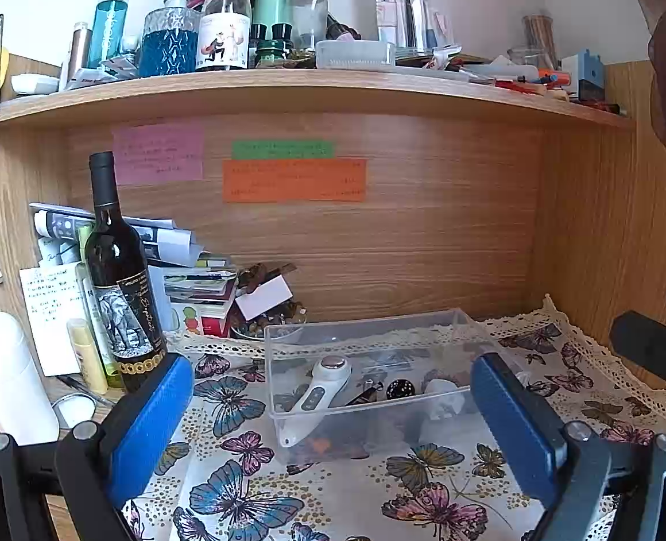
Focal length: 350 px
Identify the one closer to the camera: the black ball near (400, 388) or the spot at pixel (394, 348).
the black ball near (400, 388)
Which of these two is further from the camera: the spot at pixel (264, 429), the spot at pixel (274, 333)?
the spot at pixel (274, 333)
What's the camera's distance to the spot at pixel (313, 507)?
251 mm
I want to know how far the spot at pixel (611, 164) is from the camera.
357 mm
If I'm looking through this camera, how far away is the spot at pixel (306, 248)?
527 mm
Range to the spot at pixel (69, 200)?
431 mm
